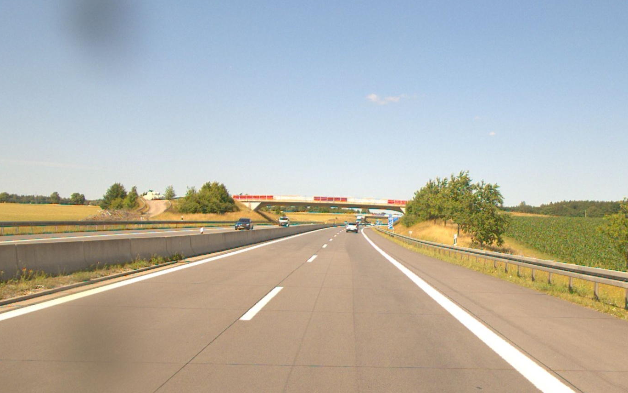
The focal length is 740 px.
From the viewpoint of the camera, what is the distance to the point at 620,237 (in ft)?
122

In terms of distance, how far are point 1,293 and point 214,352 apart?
723 centimetres

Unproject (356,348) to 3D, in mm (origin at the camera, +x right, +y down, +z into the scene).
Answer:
(523, 1797, 9142)

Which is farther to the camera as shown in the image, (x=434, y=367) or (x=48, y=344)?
(x=48, y=344)

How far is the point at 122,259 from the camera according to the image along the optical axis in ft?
75.5

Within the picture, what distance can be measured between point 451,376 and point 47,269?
13270mm

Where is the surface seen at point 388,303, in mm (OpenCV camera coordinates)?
(1453, 1986, 14329)

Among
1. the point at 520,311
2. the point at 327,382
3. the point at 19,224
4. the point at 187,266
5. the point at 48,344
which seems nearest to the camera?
the point at 327,382

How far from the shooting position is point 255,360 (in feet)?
27.2

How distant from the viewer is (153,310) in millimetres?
12747

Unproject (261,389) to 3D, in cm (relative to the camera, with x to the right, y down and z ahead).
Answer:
(-48, 169, 683)

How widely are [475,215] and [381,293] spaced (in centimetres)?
5981

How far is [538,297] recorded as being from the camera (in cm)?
1636

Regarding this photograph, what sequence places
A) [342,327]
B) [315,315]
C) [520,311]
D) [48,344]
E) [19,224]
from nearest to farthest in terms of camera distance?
1. [48,344]
2. [342,327]
3. [315,315]
4. [520,311]
5. [19,224]

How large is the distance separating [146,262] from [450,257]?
56.1 ft

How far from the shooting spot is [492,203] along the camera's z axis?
2957 inches

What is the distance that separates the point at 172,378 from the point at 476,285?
44.0 ft

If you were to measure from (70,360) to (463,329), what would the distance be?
18.2ft

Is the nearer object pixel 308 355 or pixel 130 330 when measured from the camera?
pixel 308 355

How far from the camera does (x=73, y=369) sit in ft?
25.3

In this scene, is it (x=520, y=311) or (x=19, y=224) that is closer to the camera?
(x=520, y=311)

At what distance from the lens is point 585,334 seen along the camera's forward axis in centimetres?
1048

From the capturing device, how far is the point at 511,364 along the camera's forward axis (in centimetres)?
820
